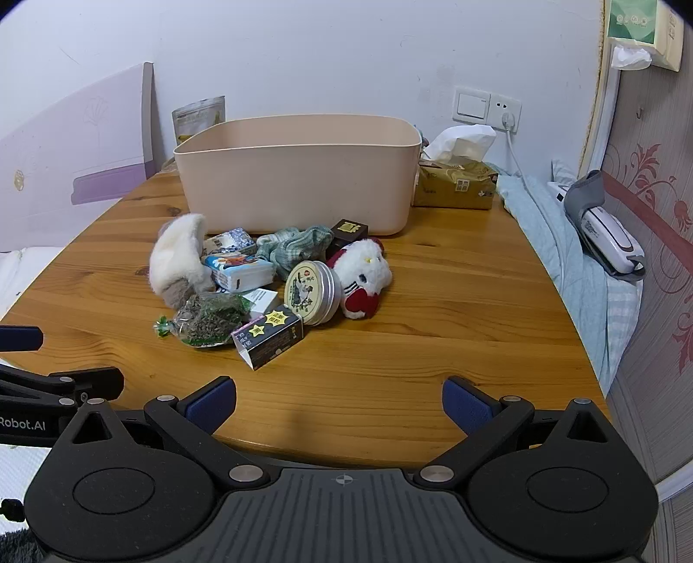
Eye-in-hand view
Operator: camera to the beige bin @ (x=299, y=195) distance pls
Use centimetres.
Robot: Roughly 33.5 cm.
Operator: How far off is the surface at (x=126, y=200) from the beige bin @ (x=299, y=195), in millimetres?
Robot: About 430 mm apart.
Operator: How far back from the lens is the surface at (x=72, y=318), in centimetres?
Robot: Looks like 27.5 cm.
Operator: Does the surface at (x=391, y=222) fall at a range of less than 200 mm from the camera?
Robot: No
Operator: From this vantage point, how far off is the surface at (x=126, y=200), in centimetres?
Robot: 51.2 cm.
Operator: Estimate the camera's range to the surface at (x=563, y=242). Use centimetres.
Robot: Close to 43.4 cm.
